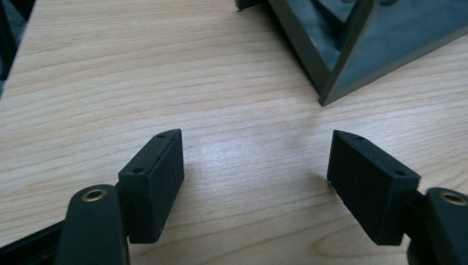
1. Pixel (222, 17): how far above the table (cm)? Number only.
0.0
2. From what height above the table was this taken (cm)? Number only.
10.7
